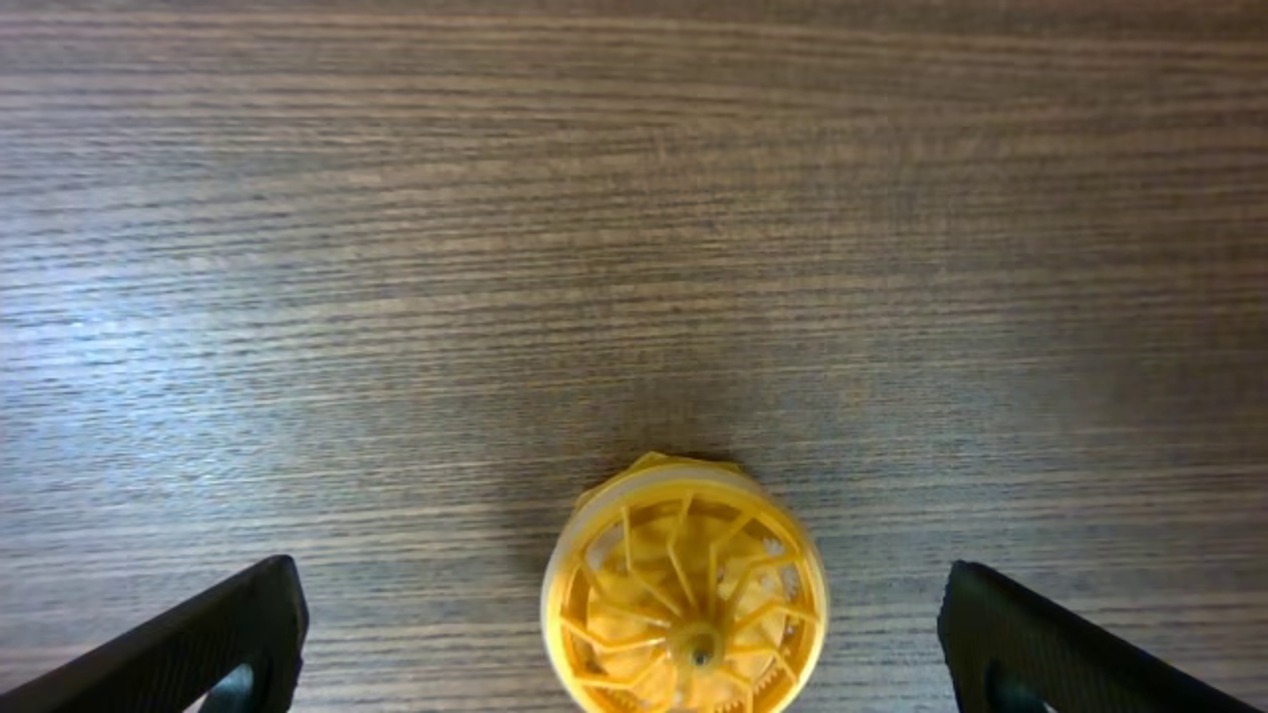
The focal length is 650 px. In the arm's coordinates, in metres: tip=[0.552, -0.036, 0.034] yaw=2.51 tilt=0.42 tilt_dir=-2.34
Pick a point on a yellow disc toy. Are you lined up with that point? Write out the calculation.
Yellow disc toy: at (684, 591)
Spot straight below the gripper: (621, 552)
Error right in the image ≈ 0.011 m
Error up in the image ≈ -0.005 m
Image right, in the arm's axes = (cos(yaw), sin(yaw)) = (cos(2.51), sin(2.51)) = (-0.807, 0.590)
Image up, in the arm's axes = (-sin(yaw), cos(yaw)) = (-0.590, -0.807)
Move = error right * image right + error up * image up = 0.011 * (-0.807, 0.590) + (-0.005) * (-0.590, -0.807) = (-0.006, 0.011) m
New position = tip + move = (0.552, -0.036) + (-0.006, 0.011) = (0.546, -0.025) m
Length of the move = sqrt((-0.006)^2 + 0.011^2) = 0.013 m
Lined up (within 0.02 m)? 0.013 < 0.02, so yes
